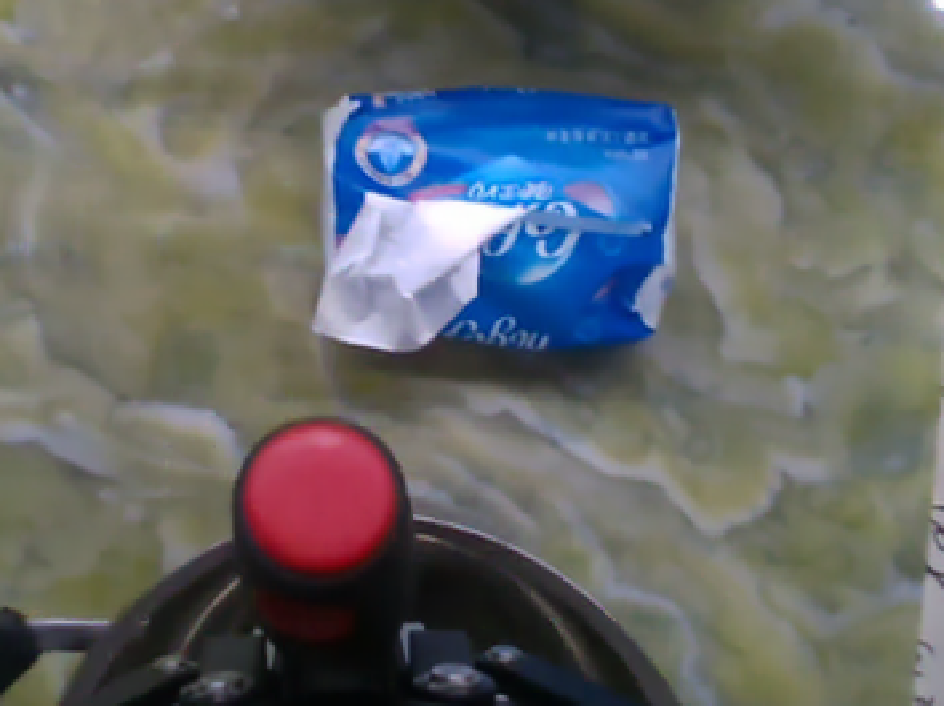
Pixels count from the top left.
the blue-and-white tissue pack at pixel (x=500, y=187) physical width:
14.1 cm.
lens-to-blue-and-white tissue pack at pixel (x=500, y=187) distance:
49.4 cm.
